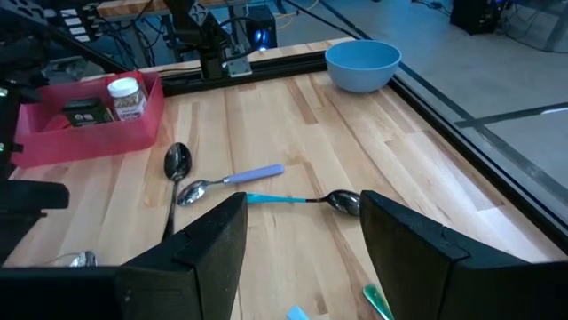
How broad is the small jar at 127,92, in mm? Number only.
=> 52
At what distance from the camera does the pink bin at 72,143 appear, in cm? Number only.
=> 47.6
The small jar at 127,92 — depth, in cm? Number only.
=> 46.7
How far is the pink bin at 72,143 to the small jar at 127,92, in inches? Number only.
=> 5.0
